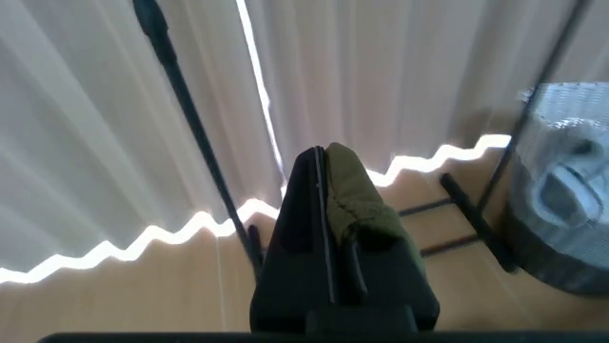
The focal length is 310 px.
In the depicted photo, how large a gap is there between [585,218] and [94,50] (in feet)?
3.466

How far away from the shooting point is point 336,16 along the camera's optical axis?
723mm

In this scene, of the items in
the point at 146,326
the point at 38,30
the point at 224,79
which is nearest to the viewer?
the point at 38,30

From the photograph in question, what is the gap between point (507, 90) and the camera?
1.045 m

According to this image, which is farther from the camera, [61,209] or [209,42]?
[61,209]

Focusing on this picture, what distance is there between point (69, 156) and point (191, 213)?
0.414 metres

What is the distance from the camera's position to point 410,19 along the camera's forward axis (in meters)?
0.781

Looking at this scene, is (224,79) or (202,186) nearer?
(224,79)

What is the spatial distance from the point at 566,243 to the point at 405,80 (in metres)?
0.574

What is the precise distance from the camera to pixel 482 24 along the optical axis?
2.768 ft

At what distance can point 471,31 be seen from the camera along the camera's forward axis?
851 mm

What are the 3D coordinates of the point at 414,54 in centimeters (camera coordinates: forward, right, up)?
(85.5, 30.7, 31.0)

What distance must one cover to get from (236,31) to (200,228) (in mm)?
739

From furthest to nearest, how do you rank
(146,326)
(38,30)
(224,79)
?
(146,326)
(224,79)
(38,30)

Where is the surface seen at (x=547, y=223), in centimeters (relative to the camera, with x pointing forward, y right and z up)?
(75.3, 59.6, -13.5)

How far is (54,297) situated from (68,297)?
0.161 feet

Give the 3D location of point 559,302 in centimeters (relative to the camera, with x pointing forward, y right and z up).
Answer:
(85.1, 70.5, -37.0)

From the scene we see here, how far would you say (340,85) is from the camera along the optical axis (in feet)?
2.811

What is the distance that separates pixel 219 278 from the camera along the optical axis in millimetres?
1034

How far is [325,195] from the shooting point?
0.102m

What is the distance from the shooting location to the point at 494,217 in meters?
1.005

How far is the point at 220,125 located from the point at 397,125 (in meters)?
0.559

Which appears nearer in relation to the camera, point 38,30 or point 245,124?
point 38,30
